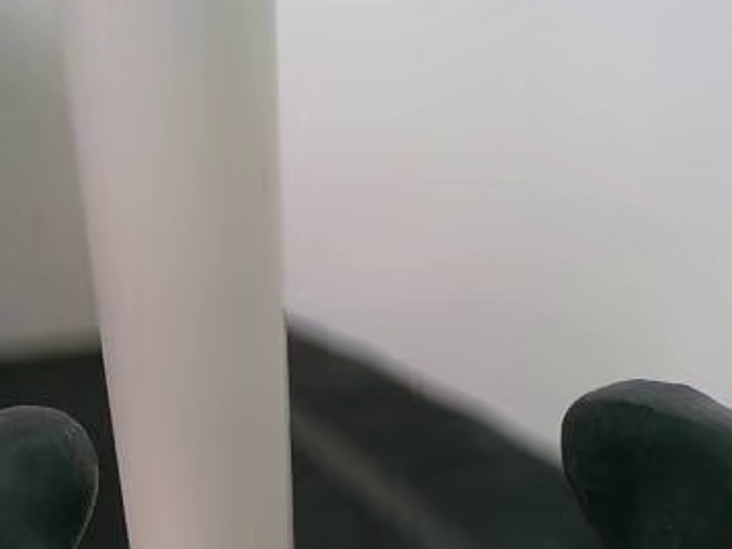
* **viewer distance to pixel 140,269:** 5 inches
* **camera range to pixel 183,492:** 6 inches
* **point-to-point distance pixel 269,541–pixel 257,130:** 3 inches
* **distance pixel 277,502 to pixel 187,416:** 1 inch
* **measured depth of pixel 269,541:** 6 inches
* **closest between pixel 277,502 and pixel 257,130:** pixel 257,130
